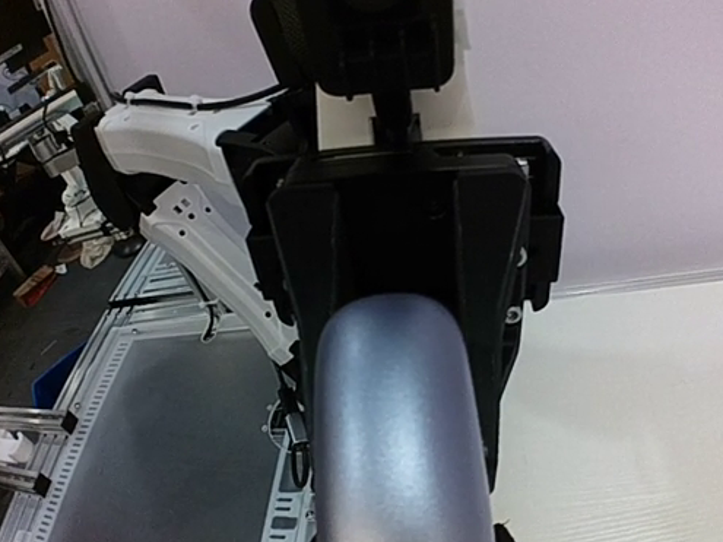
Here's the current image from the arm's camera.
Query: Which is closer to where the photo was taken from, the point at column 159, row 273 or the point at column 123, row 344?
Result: That would be the point at column 123, row 344.
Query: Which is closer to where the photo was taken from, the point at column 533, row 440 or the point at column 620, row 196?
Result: That would be the point at column 533, row 440.
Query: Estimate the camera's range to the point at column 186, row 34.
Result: Estimated at 0.498 meters.
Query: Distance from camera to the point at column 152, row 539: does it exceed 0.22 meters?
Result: Yes.
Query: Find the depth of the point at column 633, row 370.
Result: Estimated at 0.493 meters.
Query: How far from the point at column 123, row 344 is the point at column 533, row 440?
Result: About 0.671 meters.
